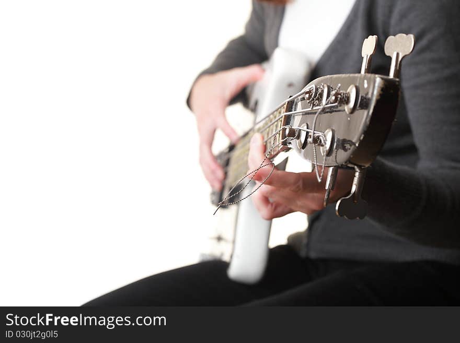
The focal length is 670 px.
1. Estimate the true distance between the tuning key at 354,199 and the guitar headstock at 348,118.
Roughly 9.4 cm.
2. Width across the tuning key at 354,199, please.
Probably around 2.6 cm.
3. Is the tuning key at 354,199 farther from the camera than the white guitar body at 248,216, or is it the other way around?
the white guitar body
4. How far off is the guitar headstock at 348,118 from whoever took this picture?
Roughly 62.8 cm.
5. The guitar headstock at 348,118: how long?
It measures roughly 17.2 cm.
